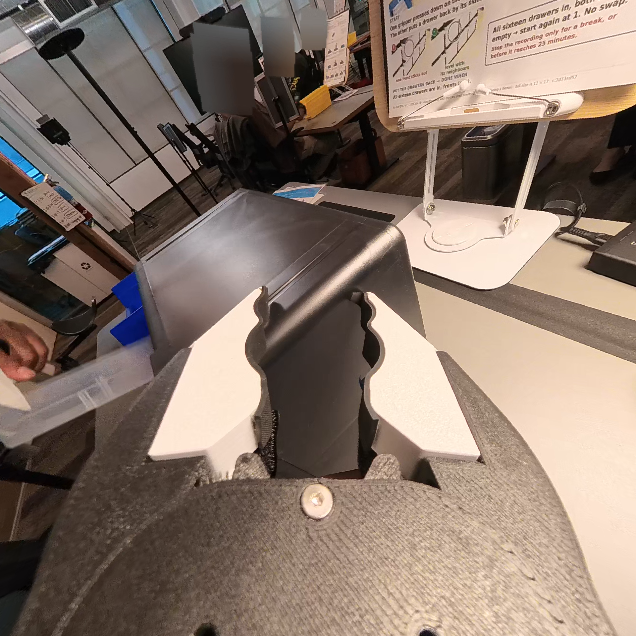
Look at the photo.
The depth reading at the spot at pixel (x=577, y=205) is 14.2 inches.
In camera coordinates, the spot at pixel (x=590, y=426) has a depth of 8.9 inches.
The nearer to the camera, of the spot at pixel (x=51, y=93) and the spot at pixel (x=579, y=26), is the spot at pixel (x=579, y=26).
